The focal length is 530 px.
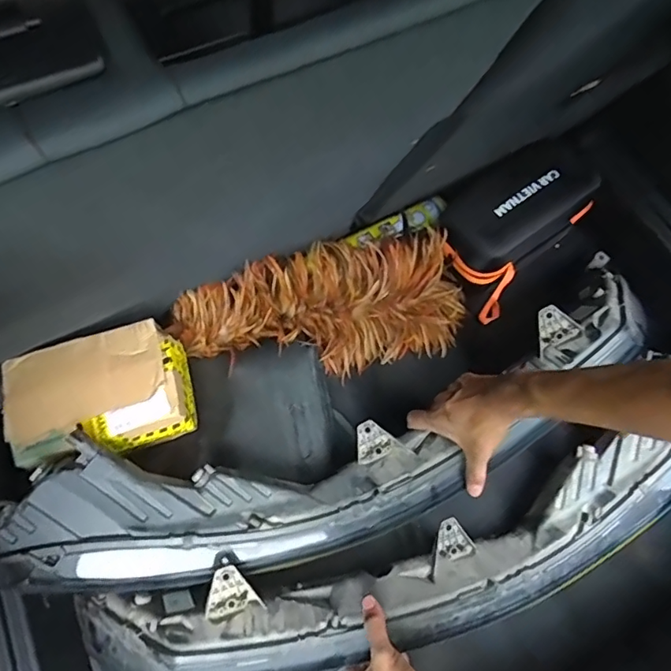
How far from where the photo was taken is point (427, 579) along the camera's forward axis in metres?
0.634

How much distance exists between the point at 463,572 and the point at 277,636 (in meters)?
0.228

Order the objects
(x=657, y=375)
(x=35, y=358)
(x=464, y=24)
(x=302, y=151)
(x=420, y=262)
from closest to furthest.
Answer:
(x=464, y=24) < (x=657, y=375) < (x=302, y=151) < (x=35, y=358) < (x=420, y=262)

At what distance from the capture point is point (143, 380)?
0.653 meters

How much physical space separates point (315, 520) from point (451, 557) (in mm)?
181

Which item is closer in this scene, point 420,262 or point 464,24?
point 464,24

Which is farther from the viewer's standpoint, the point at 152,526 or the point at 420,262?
the point at 420,262

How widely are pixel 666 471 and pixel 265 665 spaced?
1.710 feet

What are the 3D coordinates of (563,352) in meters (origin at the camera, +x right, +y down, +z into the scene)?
(0.284, 0.021, 0.665)

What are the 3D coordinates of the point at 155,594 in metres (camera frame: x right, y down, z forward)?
(-0.205, 0.296, 0.602)

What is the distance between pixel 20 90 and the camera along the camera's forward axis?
254 mm

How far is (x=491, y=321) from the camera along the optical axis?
31.84 inches

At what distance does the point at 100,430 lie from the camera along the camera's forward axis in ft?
2.065

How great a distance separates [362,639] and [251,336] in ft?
1.322

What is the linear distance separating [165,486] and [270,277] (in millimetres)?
307

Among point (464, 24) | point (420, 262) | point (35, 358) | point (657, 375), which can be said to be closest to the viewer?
point (464, 24)

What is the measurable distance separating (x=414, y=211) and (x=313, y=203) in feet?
0.871

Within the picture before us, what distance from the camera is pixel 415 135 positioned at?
19.24 inches

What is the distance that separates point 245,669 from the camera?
1.809 ft

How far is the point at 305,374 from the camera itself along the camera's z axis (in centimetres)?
72.6

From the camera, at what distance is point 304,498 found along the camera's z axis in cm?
63.5

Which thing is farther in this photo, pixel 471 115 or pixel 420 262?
pixel 420 262

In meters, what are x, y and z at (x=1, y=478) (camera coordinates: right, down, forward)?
(-0.383, 0.163, 0.604)
